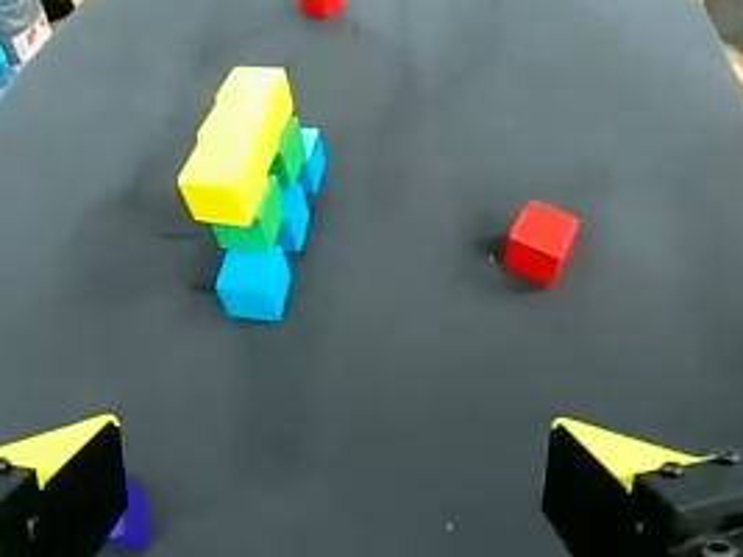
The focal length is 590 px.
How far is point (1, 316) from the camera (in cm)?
34.2
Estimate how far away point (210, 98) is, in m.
0.458
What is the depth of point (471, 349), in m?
0.294
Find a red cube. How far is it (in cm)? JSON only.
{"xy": [544, 235], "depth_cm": 29.8}
